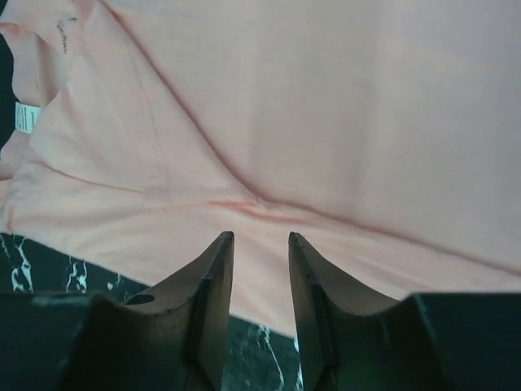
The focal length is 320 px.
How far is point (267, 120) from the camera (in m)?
0.249
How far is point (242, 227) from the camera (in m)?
0.260
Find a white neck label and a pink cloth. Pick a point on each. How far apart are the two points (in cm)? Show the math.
White neck label: pixel (26, 117), depth ≈ 29.0 cm
Pink cloth: pixel (353, 125), depth ≈ 23.6 cm
Difference in the image plane ≈ 28.5 cm
Depth difference = 29.0 - 23.6 = 5.4 cm
Straight-line distance = √(difference in the image plane² + depth difference²) = √(28.5² + 5.4²) = 29.0 cm
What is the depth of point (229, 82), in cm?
25.1
